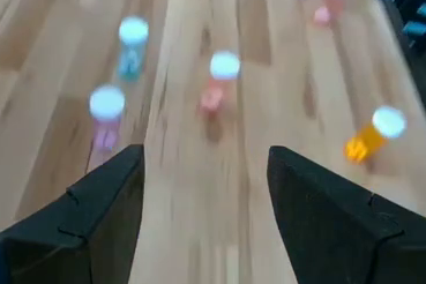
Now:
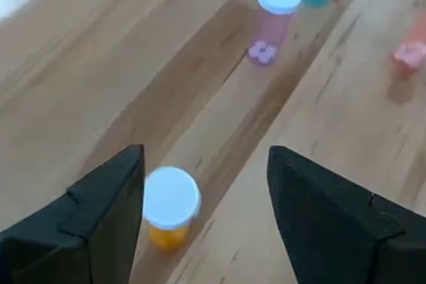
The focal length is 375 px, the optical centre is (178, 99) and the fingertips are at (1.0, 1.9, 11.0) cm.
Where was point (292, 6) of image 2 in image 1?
[121, 110]
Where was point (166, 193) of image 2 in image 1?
out of view
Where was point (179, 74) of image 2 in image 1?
[43, 188]
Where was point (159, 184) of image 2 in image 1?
out of view
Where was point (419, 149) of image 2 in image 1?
[239, 173]
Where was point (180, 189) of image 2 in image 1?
out of view
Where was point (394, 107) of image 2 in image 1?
[214, 146]
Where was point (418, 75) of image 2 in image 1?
[220, 113]
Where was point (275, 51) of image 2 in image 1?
[115, 134]
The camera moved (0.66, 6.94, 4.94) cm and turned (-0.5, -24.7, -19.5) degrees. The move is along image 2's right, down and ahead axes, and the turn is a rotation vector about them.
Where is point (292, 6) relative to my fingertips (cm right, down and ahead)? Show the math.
Same point in image 1: (121, 110)
Lens distortion: small
Without the rotation = (121, 110) rotated by (0.5, 24.7, 19.5) degrees = (283, 115)
Shift in y = 115 - 6 = 109 px
Pixels from centre = 115 - 99 = 16 px
Depth = (focal length · move down - pixels from centre · move ahead) / shift = (375 · 6.94 - 16 · 4.94) / 109 = (2602.5 - 79.04) / 109 = 2523.46 / 109 = 23.2 cm
Right of the camera = (x - centre x) · depth / focal length = (292 - 178) · 23.2 / 375 = 7.1 cm
Down from the camera = (y - centre y) · depth / focal length = (6 - 99) · 23.2 / 375 = -5.8 cm
From the fingertips = (right, down, depth) - fingertips = (7.1, -5.8, 23.2) - (1.0, 1.9, 11.0) = (6.1, -7.7, 12.2) cm
Is that point where the fingertips would close? no
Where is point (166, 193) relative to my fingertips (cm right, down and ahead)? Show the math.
Same point in image 1: out of view, so can't triangulate
Depth ≈ 16.5 cm
Right of the camera = (x - centre x) · depth / focal length = (166 - 178) · 16.5 / 375 = -0.5 cm
Down from the camera = (y - centre y) · depth / focal length = (193 - 99) · 16.5 / 375 = 4.1 cm
From the fingertips = (right, down, depth) - fingertips = (-0.5, 4.1, 16.5) - (1.0, 1.9, 11.0) = (-1.5, 2.2, 5.5) cm
Is that point where the fingertips would close? no
